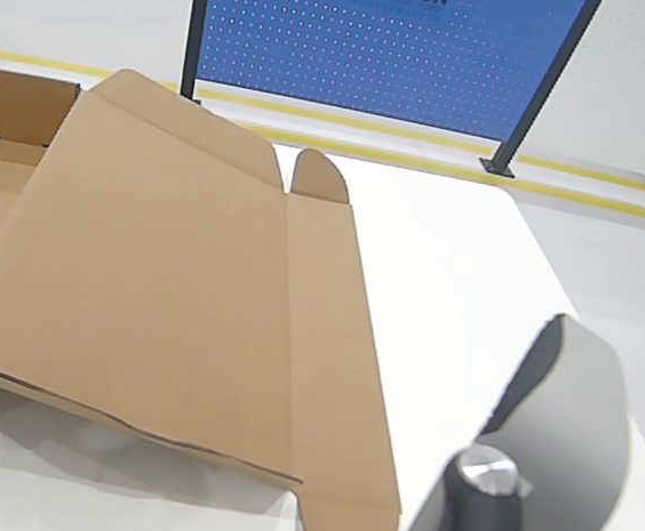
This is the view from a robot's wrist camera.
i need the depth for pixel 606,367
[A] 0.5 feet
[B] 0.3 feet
B
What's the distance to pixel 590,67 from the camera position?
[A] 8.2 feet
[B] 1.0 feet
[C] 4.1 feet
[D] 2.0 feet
A
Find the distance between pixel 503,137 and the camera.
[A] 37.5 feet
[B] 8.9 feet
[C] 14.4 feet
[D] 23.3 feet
B
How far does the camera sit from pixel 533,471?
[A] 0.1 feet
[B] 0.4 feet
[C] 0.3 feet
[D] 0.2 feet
C
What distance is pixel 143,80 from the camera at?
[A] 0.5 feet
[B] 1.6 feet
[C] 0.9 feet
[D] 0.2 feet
B
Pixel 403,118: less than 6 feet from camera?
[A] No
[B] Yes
A
